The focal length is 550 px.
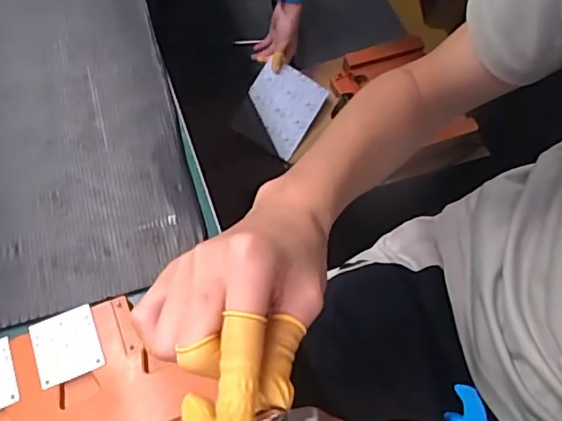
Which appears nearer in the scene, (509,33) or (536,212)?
(509,33)

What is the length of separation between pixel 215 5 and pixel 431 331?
4.093 feet

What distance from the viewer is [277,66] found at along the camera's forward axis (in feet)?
3.673

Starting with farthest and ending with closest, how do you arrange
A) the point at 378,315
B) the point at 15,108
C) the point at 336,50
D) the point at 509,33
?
the point at 336,50 > the point at 378,315 > the point at 15,108 > the point at 509,33

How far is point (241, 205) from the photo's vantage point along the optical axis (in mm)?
1106

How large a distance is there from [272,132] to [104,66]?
60.2cm

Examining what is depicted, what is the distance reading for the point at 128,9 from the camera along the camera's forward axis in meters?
0.561

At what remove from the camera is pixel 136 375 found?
0.382m

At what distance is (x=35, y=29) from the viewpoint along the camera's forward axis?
564mm

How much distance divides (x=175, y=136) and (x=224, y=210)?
60.1 centimetres

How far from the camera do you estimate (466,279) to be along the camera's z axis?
560 mm

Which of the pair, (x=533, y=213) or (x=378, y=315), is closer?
(x=533, y=213)

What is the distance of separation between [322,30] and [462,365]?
1.007m

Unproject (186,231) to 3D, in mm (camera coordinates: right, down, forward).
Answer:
(-79, 18, 463)

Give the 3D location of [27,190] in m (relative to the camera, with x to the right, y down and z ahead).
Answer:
(-0.220, -0.018, 0.481)

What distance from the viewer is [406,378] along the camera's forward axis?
0.571 meters

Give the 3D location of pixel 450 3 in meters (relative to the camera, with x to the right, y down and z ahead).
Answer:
(0.428, -0.523, 1.399)

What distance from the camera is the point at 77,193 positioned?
0.478m

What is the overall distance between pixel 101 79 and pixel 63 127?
5.7cm

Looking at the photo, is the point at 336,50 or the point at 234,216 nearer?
the point at 234,216

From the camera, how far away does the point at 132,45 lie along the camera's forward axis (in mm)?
542

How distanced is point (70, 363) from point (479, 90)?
0.374 metres

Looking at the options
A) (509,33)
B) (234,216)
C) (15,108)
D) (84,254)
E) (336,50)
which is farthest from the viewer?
(336,50)
